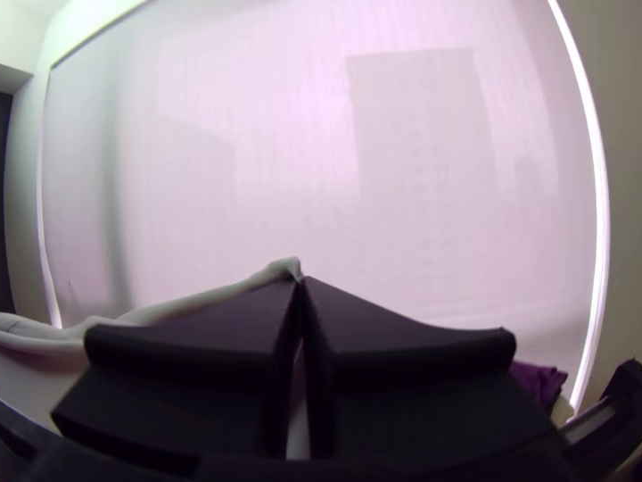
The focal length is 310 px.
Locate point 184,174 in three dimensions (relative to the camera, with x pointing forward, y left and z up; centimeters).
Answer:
(71.3, 34.9, 16.4)

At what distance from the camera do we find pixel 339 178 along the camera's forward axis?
2.092 ft

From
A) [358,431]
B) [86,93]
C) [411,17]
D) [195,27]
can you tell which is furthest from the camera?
[86,93]

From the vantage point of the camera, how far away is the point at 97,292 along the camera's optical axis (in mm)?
834

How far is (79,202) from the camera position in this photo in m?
0.809

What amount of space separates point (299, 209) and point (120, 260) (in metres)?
0.594

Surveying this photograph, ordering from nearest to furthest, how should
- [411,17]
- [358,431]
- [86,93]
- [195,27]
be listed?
[358,431], [411,17], [195,27], [86,93]

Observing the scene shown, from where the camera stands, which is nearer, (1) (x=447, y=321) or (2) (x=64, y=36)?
(1) (x=447, y=321)

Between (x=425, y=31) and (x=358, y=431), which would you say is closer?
(x=358, y=431)

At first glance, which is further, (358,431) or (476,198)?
(476,198)

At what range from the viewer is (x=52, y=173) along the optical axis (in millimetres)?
834

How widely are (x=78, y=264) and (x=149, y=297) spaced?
37.1cm

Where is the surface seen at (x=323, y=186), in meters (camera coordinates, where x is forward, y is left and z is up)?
(0.646, -0.005, 0.117)

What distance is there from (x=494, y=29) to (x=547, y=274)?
58.0cm

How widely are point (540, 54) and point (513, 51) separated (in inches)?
3.30

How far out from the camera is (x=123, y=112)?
28.79 inches

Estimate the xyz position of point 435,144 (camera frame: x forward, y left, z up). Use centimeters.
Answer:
(58.5, -24.2, 19.5)

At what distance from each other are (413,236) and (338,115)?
0.301 m

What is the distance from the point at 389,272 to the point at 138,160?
73.0 cm

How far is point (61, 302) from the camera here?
894 millimetres

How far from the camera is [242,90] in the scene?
0.653 m

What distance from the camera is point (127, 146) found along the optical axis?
2.432ft

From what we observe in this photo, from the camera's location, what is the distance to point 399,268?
0.634 metres
